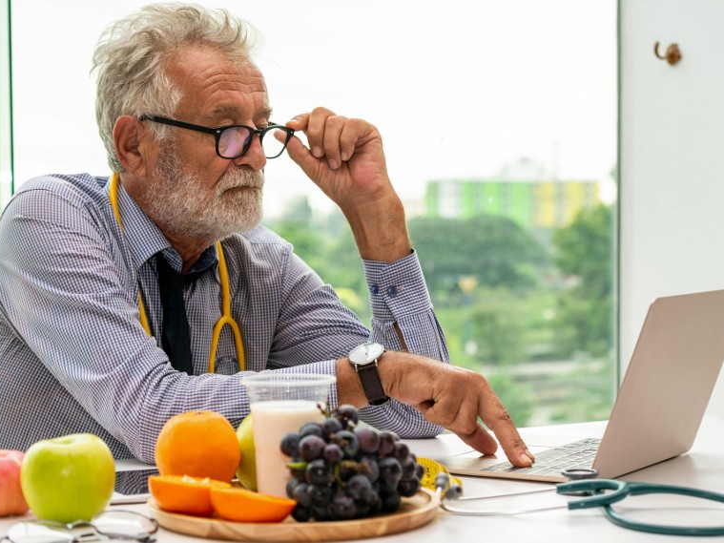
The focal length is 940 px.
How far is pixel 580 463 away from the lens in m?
1.36

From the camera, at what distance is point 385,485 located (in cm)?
97

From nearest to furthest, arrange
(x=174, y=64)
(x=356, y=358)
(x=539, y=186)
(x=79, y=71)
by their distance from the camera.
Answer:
1. (x=356, y=358)
2. (x=174, y=64)
3. (x=79, y=71)
4. (x=539, y=186)

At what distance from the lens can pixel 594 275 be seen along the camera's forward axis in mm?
3709

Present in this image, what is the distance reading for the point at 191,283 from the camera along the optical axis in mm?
1985

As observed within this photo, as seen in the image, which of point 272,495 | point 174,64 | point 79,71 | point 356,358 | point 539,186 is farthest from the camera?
point 539,186

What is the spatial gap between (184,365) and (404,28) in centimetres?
191

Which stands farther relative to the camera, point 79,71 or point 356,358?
point 79,71

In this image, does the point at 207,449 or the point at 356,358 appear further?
the point at 356,358

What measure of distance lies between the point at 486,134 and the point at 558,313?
772mm

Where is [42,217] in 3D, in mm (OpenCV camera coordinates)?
(-586, -100, 1719)

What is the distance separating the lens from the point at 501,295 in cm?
363

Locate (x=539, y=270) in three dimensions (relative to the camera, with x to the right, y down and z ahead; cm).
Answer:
(69, 0, 367)

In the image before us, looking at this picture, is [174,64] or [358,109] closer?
[174,64]

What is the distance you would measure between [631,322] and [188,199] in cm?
224

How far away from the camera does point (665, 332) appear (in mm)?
1248

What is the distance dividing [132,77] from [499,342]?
2.04m

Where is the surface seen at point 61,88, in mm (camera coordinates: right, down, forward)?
(-937, -571, 2926)

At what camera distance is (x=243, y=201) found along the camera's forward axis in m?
1.92

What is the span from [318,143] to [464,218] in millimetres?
1603

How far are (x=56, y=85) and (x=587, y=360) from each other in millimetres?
2217

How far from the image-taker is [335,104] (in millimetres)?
3257

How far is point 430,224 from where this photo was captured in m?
3.50
